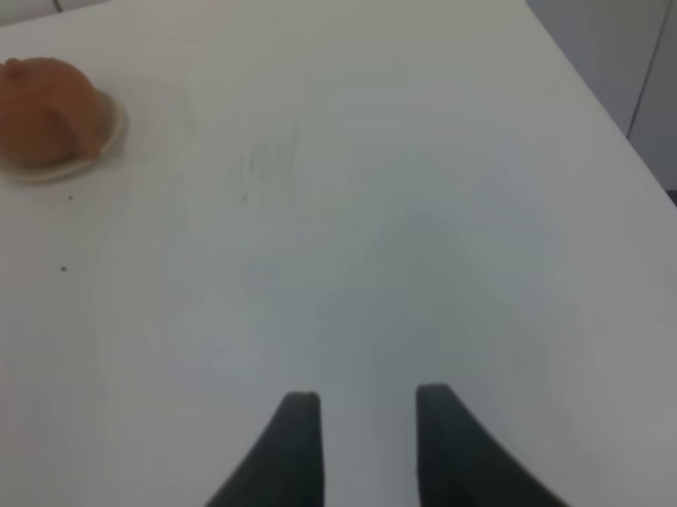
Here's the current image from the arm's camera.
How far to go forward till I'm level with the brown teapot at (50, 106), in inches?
Something like 15.0 inches.

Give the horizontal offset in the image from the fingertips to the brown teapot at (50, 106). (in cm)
Probably 21.3 centimeters to the left.

